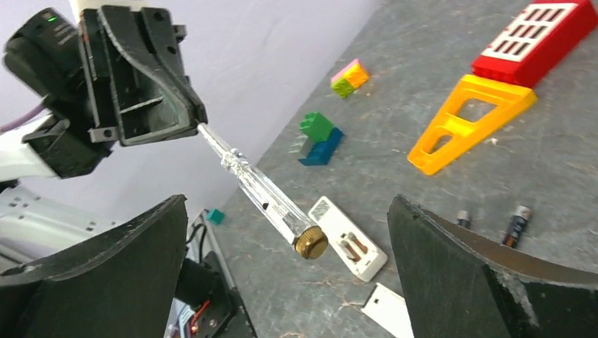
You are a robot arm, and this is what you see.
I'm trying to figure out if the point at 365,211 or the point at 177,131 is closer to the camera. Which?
point at 177,131
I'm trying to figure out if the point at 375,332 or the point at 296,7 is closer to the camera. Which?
point at 375,332
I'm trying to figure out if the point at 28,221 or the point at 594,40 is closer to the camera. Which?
point at 594,40
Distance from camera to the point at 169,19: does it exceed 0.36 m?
no
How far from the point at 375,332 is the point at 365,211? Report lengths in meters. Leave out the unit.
0.146
